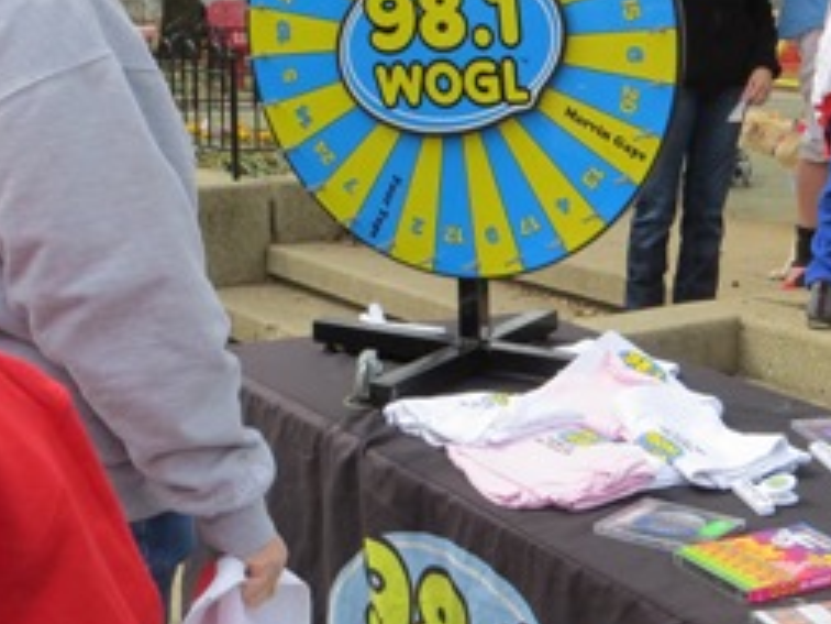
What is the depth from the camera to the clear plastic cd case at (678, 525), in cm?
197.6
